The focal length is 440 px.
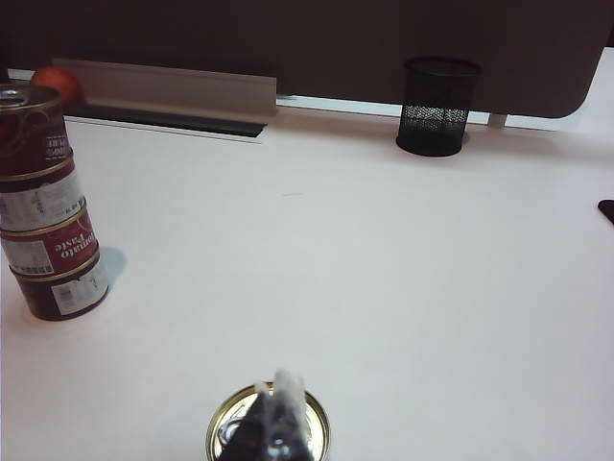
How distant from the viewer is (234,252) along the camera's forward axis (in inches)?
14.47

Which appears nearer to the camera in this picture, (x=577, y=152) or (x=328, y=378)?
(x=328, y=378)

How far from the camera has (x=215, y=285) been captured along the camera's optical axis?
331 millimetres

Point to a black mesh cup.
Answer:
[436,107]

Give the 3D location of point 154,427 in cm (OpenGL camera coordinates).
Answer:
(-8.4, -10.6, -23.4)

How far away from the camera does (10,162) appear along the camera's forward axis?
236 mm

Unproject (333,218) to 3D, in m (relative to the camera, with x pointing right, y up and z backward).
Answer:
(0.020, 0.010, -0.417)

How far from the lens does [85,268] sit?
293 millimetres

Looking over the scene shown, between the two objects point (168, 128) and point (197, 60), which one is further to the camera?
point (197, 60)

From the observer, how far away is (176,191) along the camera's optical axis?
1.480 feet

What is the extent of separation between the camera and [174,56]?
669 mm

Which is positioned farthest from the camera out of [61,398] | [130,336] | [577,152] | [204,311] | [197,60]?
[197,60]

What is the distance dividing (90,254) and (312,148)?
324 millimetres

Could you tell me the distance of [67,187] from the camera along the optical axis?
0.868 ft

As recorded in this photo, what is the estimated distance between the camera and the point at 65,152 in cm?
26.0

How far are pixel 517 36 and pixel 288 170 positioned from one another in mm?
347

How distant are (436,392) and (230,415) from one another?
124mm

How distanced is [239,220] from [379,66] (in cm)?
34.4
